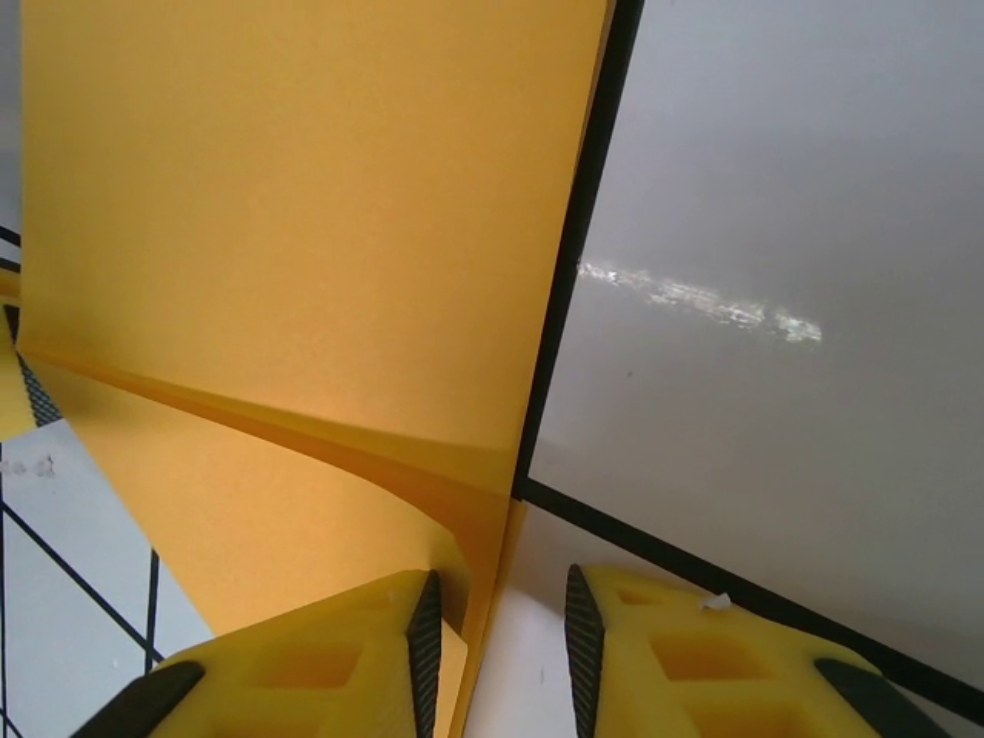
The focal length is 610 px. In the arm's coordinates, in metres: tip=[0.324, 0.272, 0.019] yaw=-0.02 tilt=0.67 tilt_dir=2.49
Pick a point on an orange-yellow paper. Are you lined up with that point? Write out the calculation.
Orange-yellow paper: at (295, 203)
Spot straight below the gripper: (528, 582)
Error right in the picture ~ -0.032 m
Error up in the picture ~ 0.062 m
Picture right, in the arm's axes = (cos(yaw), sin(yaw)) = (cos(-0.02), sin(-0.02)) = (1.000, -0.020)
Picture up, in the arm's axes = (-sin(yaw), cos(yaw)) = (0.020, 1.000)
Move = error right * picture right + error up * picture up = -0.032 * (1.000, -0.020) + 0.062 * (0.020, 1.000) = (-0.031, 0.063) m
Goal = tip + move = (0.324, 0.272) + (-0.031, 0.063) = (0.293, 0.335) m
Length of the move = sqrt((-0.031)**2 + 0.063**2) = 0.070 m
Lined up (within 0.02 m)? 0.070 >= 0.02, so no
